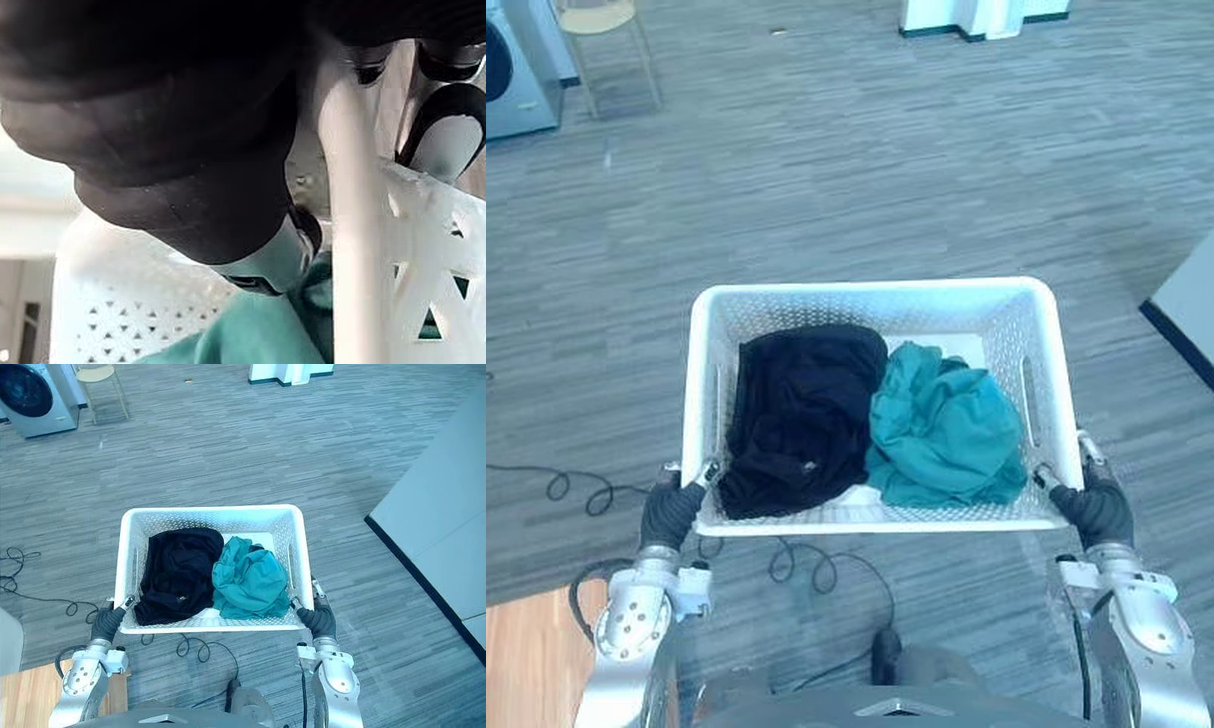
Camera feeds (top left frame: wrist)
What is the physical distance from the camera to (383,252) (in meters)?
0.062

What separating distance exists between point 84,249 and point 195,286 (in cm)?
6.2

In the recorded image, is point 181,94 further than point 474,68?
No

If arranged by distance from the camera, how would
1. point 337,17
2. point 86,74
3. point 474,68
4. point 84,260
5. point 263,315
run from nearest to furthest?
1. point 86,74
2. point 337,17
3. point 474,68
4. point 263,315
5. point 84,260

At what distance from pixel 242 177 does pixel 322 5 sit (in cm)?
2.9

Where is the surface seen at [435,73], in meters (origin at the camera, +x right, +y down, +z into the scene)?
(0.048, -0.027, 0.100)

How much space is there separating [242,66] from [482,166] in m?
1.149

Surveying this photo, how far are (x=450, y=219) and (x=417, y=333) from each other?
3.0cm

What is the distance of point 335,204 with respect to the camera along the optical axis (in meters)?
0.066

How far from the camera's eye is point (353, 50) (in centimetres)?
7.8

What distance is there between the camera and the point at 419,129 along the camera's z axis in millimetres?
107

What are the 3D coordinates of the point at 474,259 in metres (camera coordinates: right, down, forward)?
(0.053, 0.017, 0.084)

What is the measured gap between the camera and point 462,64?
0.099 metres

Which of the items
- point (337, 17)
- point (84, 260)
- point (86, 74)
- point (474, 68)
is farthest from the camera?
point (84, 260)

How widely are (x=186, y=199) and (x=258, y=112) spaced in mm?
18

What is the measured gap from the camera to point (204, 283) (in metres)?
0.229

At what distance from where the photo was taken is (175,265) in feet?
0.734

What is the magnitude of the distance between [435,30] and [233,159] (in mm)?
47

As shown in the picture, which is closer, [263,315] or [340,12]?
[340,12]

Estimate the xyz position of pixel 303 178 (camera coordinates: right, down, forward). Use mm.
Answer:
(18, -1, 118)

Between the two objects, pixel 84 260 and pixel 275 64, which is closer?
pixel 275 64

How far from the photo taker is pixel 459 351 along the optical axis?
7.2 centimetres

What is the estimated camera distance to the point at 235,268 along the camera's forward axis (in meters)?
0.089
